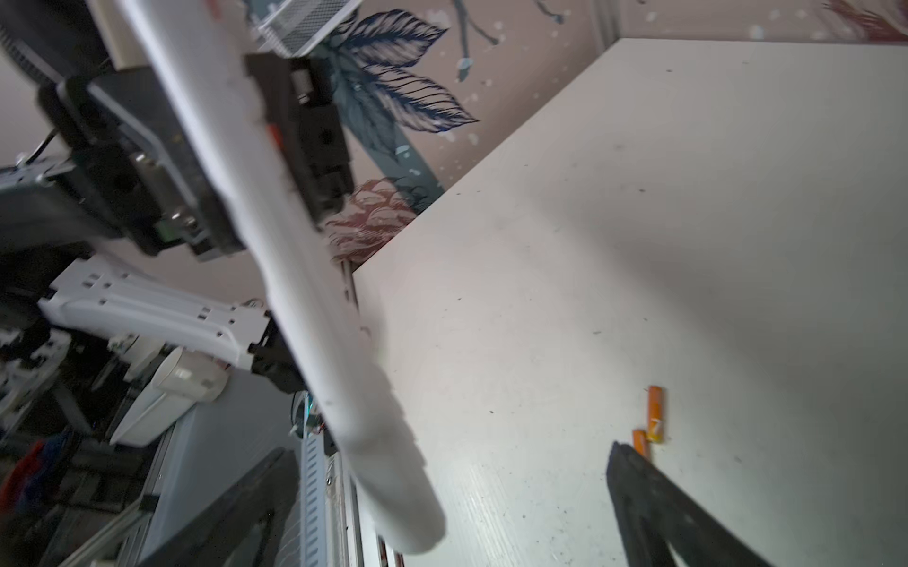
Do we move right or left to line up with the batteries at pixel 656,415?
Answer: right
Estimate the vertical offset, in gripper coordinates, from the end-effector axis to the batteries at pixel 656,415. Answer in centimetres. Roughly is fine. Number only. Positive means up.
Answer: -12
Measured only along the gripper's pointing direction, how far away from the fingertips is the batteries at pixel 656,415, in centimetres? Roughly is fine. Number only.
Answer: 12
